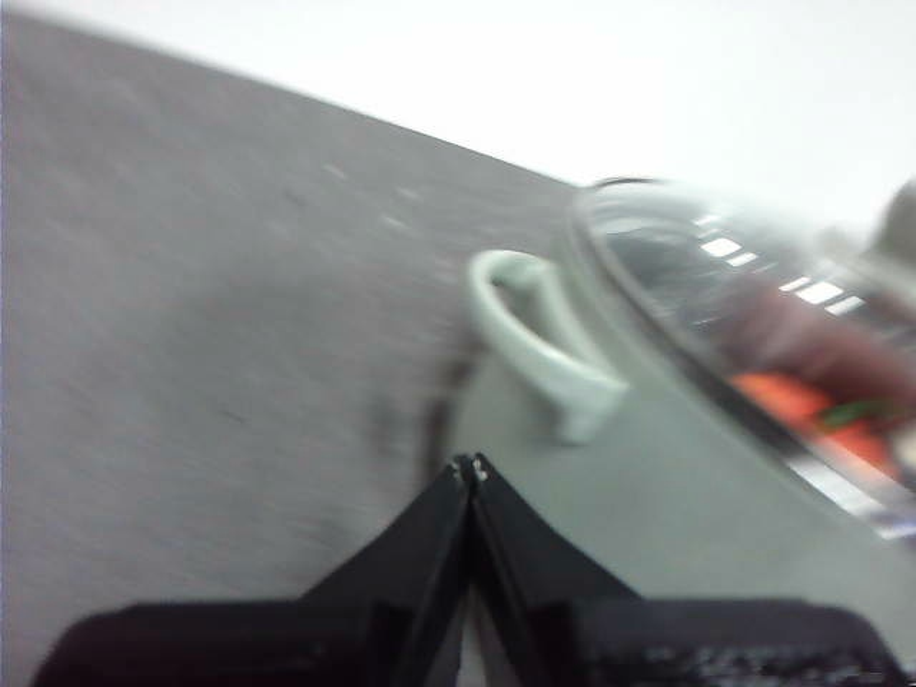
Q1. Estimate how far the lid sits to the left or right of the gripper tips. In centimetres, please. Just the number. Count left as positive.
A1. -14.5

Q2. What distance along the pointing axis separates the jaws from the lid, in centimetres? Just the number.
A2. 15.9

